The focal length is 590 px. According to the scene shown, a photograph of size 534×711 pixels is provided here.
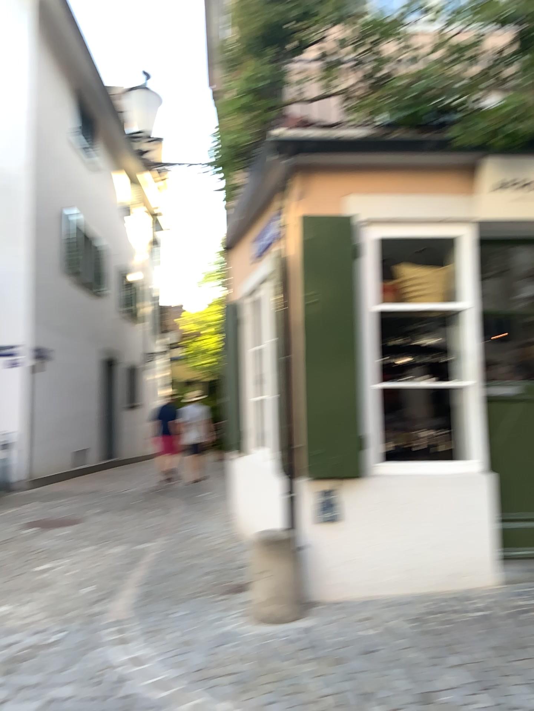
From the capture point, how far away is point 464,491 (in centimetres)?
377

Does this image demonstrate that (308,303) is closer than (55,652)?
No

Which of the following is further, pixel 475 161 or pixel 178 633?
pixel 475 161

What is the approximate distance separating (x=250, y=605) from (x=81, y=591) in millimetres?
1449

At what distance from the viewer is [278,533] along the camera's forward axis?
3.54 m

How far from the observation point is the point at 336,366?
147 inches

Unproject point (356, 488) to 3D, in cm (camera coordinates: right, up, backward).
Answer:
(57, -89, -375)

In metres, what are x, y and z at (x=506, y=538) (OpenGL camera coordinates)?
(1.70, -1.35, -4.19)

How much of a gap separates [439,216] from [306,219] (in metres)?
0.91

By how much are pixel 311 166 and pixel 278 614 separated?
280 centimetres

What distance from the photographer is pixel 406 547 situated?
373 centimetres

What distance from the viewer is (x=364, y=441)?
3.72 metres

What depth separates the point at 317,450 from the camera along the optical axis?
370 centimetres

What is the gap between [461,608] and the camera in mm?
3391

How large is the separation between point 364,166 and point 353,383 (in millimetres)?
1447

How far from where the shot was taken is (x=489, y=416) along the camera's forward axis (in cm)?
417

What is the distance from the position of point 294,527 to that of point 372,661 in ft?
3.57

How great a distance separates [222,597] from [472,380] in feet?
7.03

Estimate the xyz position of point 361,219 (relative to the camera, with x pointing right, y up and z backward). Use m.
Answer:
(0.63, 0.85, -3.91)

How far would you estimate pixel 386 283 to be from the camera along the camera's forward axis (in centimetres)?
407
